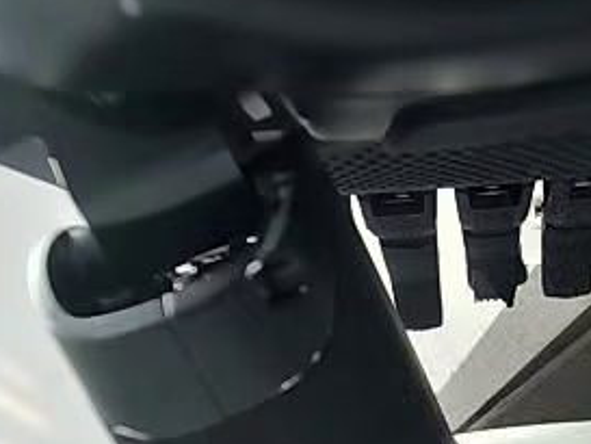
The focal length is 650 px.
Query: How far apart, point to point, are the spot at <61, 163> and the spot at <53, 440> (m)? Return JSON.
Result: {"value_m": 0.505}
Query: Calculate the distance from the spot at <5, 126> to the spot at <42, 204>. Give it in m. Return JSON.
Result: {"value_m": 0.570}
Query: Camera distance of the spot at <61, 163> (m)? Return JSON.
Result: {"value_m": 0.061}
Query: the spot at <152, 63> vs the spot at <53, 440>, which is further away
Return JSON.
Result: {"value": "spot at <53, 440>"}
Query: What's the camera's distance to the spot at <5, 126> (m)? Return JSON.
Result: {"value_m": 0.062}
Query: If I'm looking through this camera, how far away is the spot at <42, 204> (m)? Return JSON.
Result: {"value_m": 0.601}
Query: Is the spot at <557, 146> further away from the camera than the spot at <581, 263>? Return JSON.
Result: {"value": false}
